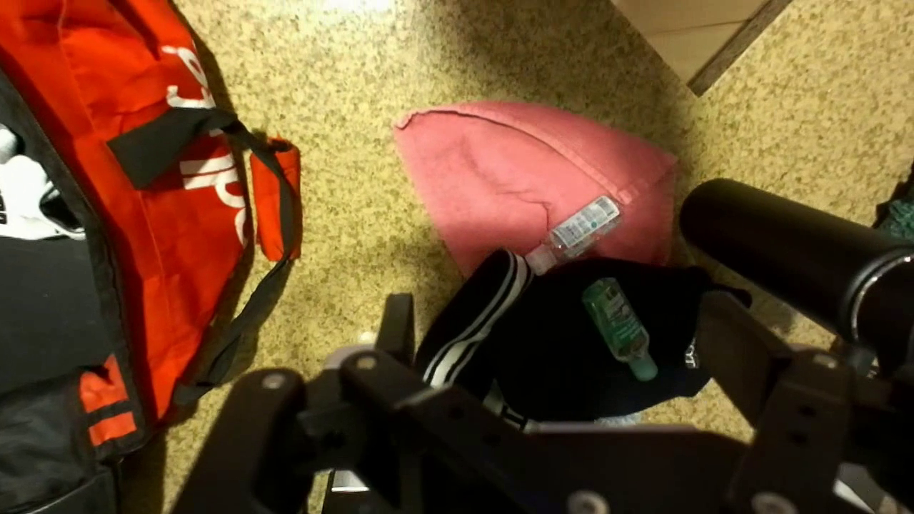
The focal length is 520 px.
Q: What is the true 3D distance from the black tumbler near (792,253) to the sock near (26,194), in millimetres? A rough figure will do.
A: Roughly 589 mm.
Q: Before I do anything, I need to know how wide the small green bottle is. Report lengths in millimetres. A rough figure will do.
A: 39 mm, roughly.
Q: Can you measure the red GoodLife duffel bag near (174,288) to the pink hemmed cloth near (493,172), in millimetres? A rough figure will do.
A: About 284 mm, straight-line.
